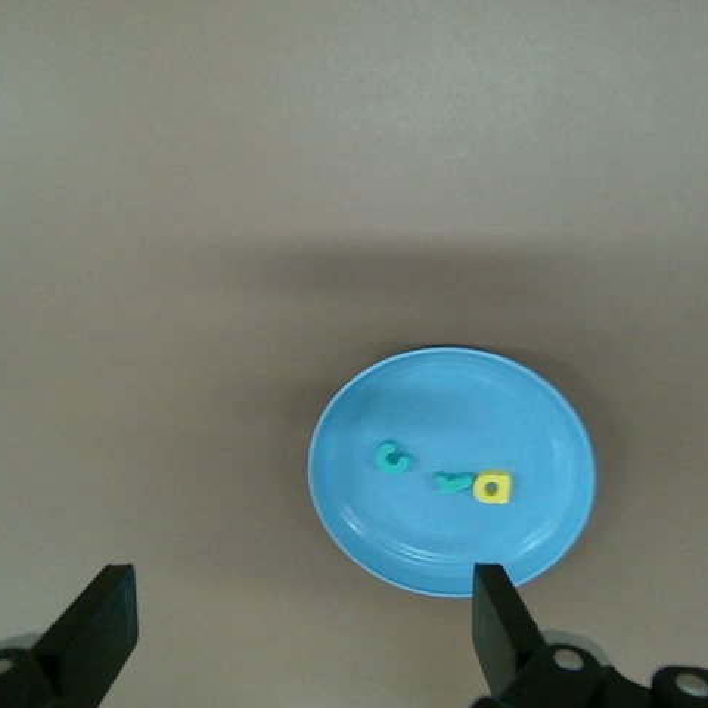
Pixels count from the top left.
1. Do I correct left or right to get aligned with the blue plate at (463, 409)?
right
